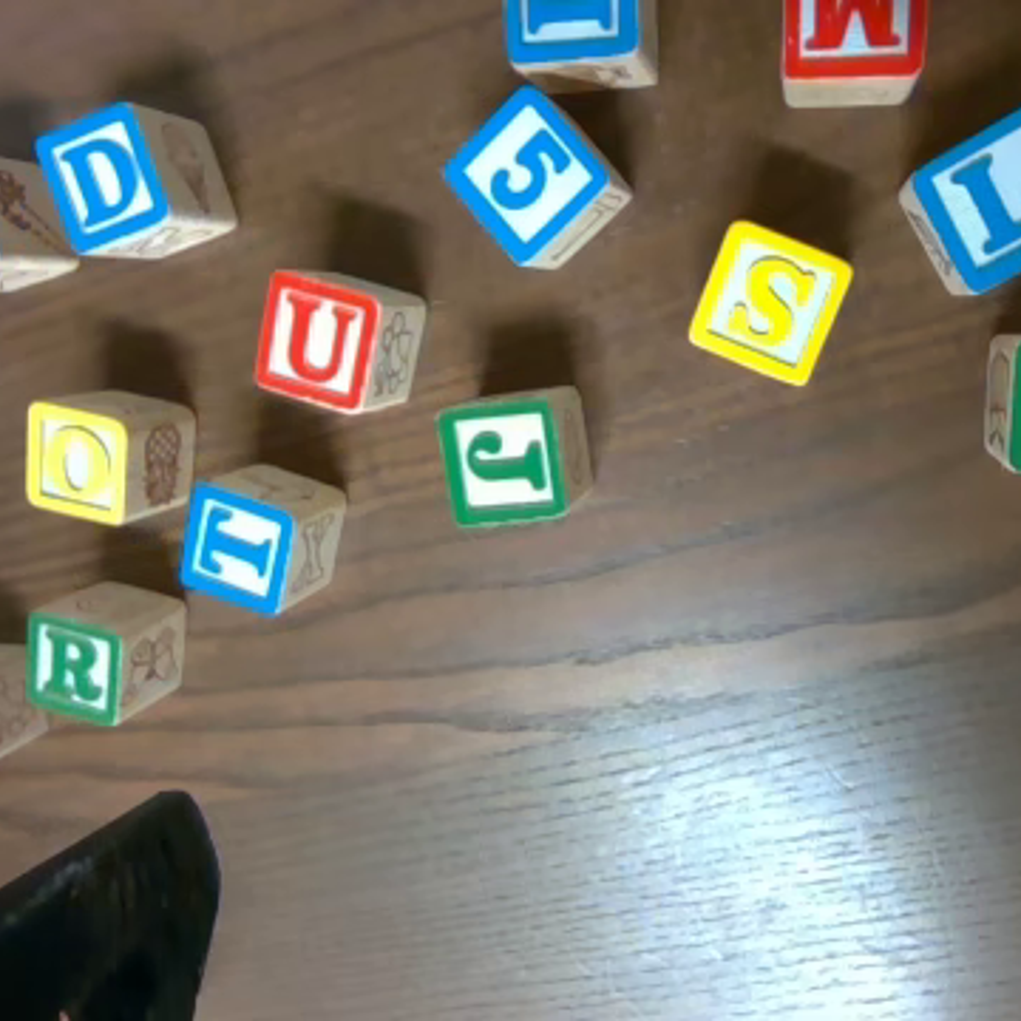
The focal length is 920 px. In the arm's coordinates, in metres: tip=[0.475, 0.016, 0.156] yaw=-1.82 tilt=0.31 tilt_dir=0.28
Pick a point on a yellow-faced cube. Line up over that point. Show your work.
Yellow-faced cube: at (778, 285)
Going straight down, the gripper lands at: (750, 538)
Error right in the picture: about 0.007 m
Error up in the picture: about 0.065 m
Picture right, in the arm's axes = (cos(yaw), sin(yaw)) = (cos(-1.82), sin(-1.82)) = (-0.247, -0.969)
Picture up, in the arm's axes = (-sin(yaw), cos(yaw)) = (0.969, -0.247)
Move = error right * picture right + error up * picture up = 0.007 * (-0.247, -0.969) + 0.065 * (0.969, -0.247) = (0.061, -0.023) m
Target = tip + move = (0.475, 0.016) + (0.061, -0.023) = (0.536, -0.007) m
Distance to move = sqrt(0.061^2 + (-0.023)^2) = 0.065 m
Lined up before the move (within 0.02 m)? 0.065 >= 0.02, so no
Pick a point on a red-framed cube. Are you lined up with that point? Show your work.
Red-framed cube: at (341, 324)
Going straight down, the gripper lands at: (750, 538)
Error right in the picture: about -0.100 m
Error up in the picture: about 0.057 m
Picture right, in the arm's axes = (cos(yaw), sin(yaw)) = (cos(-1.82), sin(-1.82)) = (-0.247, -0.969)
Picture up, in the arm's axes = (-sin(yaw), cos(yaw)) = (0.969, -0.247)
Move = error right * picture right + error up * picture up = -0.100 * (-0.247, -0.969) + 0.057 * (0.969, -0.247) = (0.080, 0.083) m
Target = tip + move = (0.475, 0.016) + (0.080, 0.083) = (0.555, 0.099) m
Distance to move = sqrt(0.080^2 + 0.083^2) = 0.115 m
Lined up (within 0.02 m)? 0.115 >= 0.02, so no
